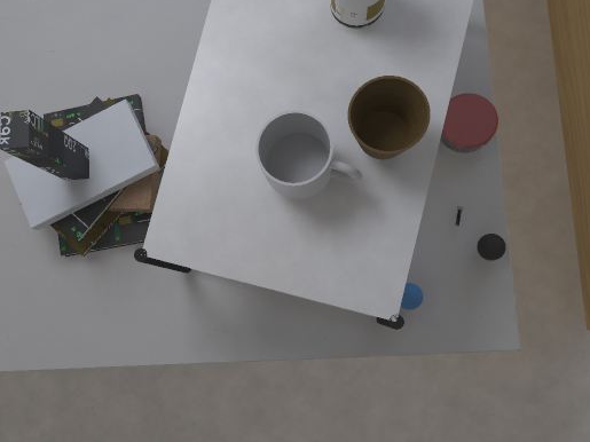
**Depth-wise, the mug at (299, 155) or the can at (469, 123): which comes first? Answer in a sentence.**
When the mug at (299, 155) and the can at (469, 123) are compared by distance to the camera, the closer is the mug.

**Depth-wise, the point at (119, 84) or the box at (44, 145): which comes first? Answer in a sentence.**
When the point at (119, 84) and the box at (44, 145) are compared by distance to the camera, the closer is the box at (44, 145).

**Depth-wise, the cup at (388, 116) or the point at (422, 291): which comes first? Answer in a sentence.**
When the cup at (388, 116) and the point at (422, 291) are compared by distance to the camera, the closer is the cup at (388, 116).

**Depth-wise, the point at (217, 254) or the point at (579, 200): which comes first? Answer in a sentence.**
When the point at (217, 254) and the point at (579, 200) are compared by distance to the camera, the closer is the point at (217, 254).

**Depth-wise, the point at (195, 231) or the point at (221, 441): which comes first? Answer in a sentence.**
When the point at (195, 231) and the point at (221, 441) are compared by distance to the camera, the closer is the point at (195, 231).

